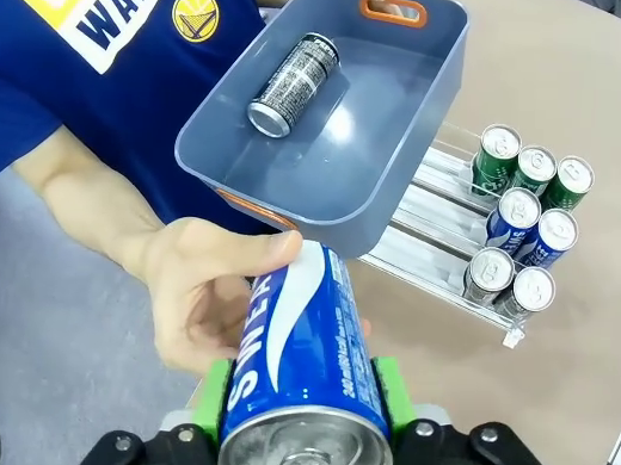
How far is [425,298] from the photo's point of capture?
59.0 cm

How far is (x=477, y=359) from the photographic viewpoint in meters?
0.547

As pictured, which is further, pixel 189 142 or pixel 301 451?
pixel 189 142

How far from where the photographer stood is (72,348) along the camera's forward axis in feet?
5.490

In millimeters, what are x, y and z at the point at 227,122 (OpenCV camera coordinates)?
(-86, -115, 433)

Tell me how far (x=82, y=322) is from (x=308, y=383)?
6.322 ft

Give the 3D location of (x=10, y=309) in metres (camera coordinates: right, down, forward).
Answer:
(-1.554, 0.387, 1.825)

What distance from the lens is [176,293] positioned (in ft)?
0.757

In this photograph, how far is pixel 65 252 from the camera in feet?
6.122

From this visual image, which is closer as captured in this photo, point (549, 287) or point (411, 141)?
point (411, 141)

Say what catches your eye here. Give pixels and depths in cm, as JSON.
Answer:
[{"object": "blue can", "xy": [299, 348], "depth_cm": 12.5}, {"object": "black can", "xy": [294, 84], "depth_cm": 42.7}]

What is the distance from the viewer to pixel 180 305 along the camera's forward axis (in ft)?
0.755

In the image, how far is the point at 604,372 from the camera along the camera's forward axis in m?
0.494

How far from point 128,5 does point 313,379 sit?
0.427 metres

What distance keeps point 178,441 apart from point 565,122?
2.468 feet

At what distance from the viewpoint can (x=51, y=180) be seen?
394 millimetres

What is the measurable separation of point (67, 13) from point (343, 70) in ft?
1.018

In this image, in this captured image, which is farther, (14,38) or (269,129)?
(269,129)
